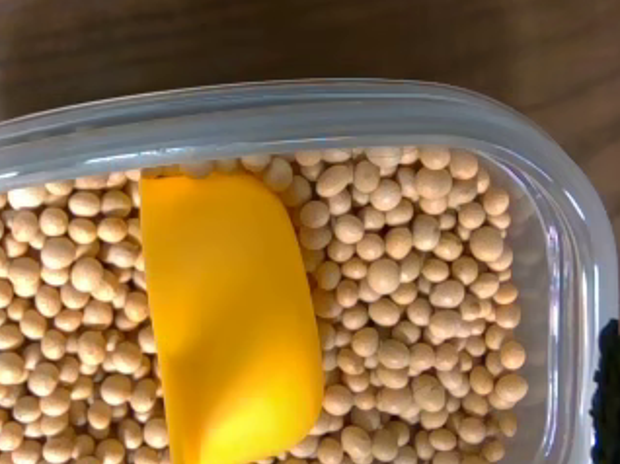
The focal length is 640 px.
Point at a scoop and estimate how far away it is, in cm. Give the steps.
Position in the image: (227, 275)
Endpoints: (159, 359), (317, 338)
Apparent size = √((317 − 159)² + (359 − 338)²) = 159 px
Actual size ≈ 3.4 cm
Depth = focal length × actual size / apparent size = 640 × 3.4 / 159 = 13.7 cm
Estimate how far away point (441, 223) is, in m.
0.141
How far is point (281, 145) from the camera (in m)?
0.118
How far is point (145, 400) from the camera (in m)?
0.142
